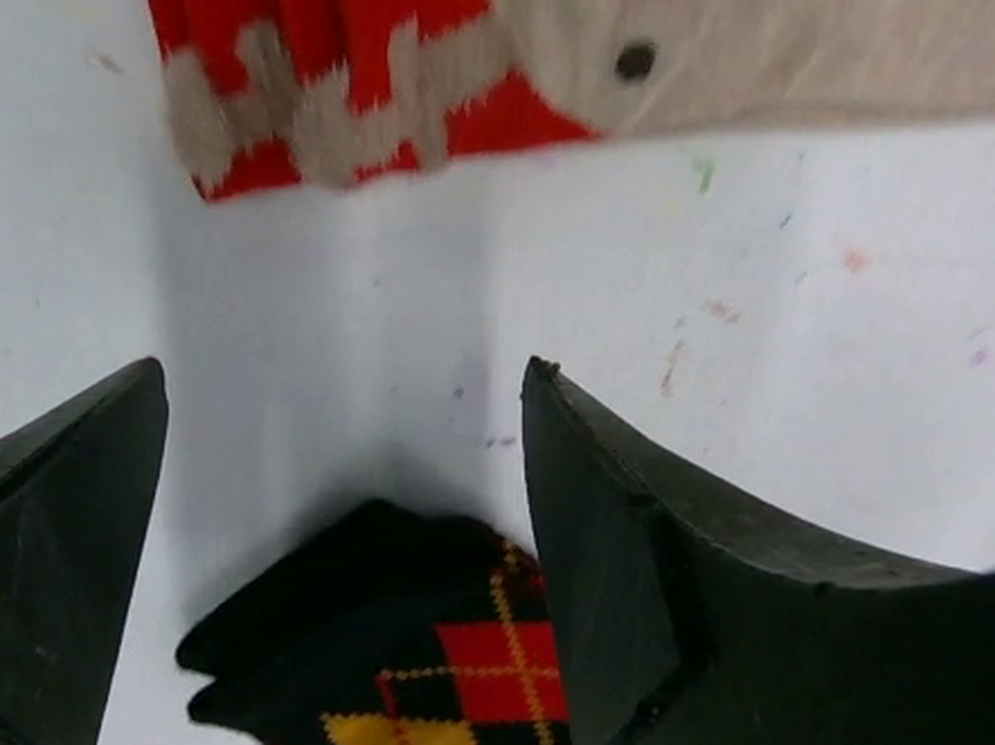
- gripper lateral delta to the black-orange argyle sock: right by 0.9 cm
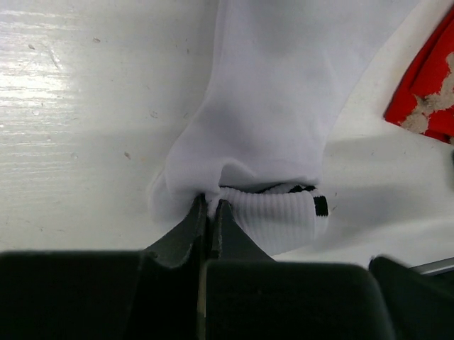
- gripper lateral delta to the white sock seen at [291, 59]: right by 3.5 cm
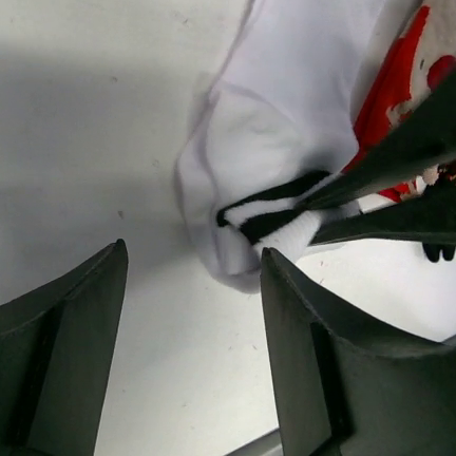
- gripper lateral delta to the white sock seen at [276, 124]: right by 3.6 cm
